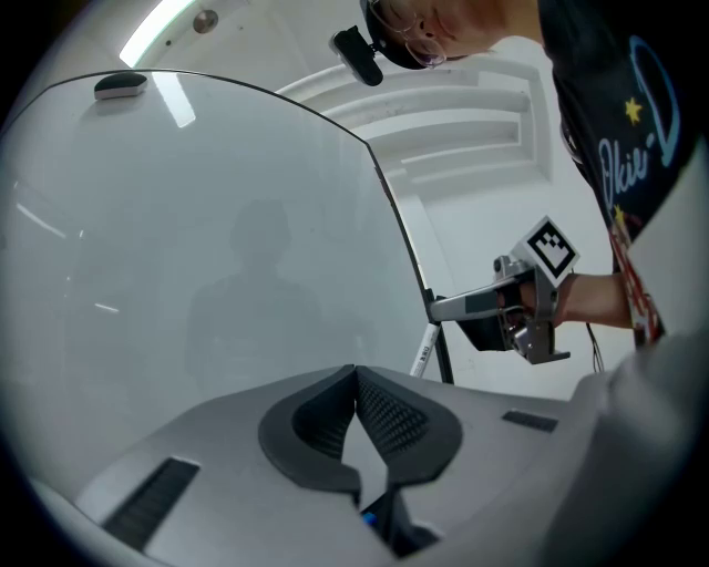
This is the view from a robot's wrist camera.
**Question:** Does the whiteboard at 201,256 or pixel 462,153 sit farther from the camera?
**Answer:** pixel 462,153

**Question:** Between pixel 266,276 and pixel 425,175, which is nearer the lens?
**Answer:** pixel 266,276

**Question:** What depth does the camera see pixel 484,148 at in inches? Just the number.
**Answer:** 27.9

